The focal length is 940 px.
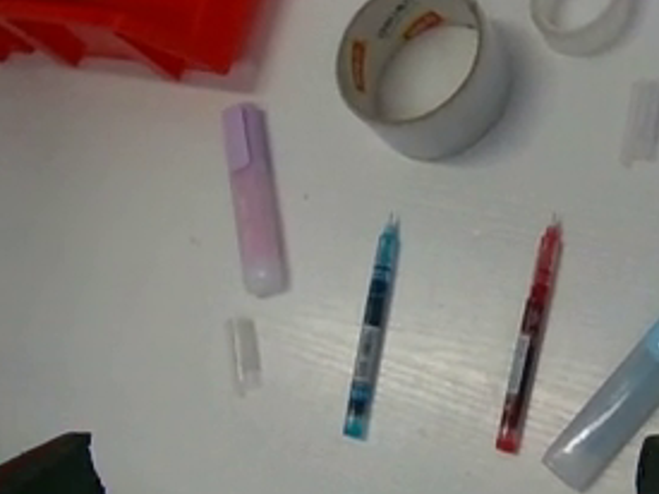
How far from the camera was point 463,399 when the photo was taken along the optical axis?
472 mm

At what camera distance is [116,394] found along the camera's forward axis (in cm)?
57.5

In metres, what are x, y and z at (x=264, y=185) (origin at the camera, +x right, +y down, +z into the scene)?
(-0.037, -0.035, 0.565)

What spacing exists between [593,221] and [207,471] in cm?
25.3

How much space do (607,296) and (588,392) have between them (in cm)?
4.8

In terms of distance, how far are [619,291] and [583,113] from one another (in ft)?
0.320

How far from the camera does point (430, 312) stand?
49.5cm

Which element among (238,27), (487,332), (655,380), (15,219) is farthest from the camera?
(15,219)

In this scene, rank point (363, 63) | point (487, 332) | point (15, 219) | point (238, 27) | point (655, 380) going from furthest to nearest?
point (15, 219) → point (238, 27) → point (363, 63) → point (487, 332) → point (655, 380)

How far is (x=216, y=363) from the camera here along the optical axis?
0.547 metres

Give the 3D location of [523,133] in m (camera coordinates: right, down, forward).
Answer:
(0.103, -0.060, 0.500)

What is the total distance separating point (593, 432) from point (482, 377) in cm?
6.4

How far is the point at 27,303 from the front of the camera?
2.060ft

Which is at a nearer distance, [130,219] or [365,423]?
[365,423]

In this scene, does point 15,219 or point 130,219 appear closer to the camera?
point 130,219

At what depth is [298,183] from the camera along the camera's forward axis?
0.557m

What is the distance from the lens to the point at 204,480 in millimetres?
530

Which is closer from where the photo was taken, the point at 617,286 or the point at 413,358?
the point at 617,286

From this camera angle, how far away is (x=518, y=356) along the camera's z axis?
1.511 feet

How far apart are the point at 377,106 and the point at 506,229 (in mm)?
107

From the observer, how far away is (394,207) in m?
0.523

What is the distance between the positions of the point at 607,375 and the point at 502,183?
0.117 metres

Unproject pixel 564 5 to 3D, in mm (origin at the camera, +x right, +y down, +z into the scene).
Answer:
(127, -129, 509)
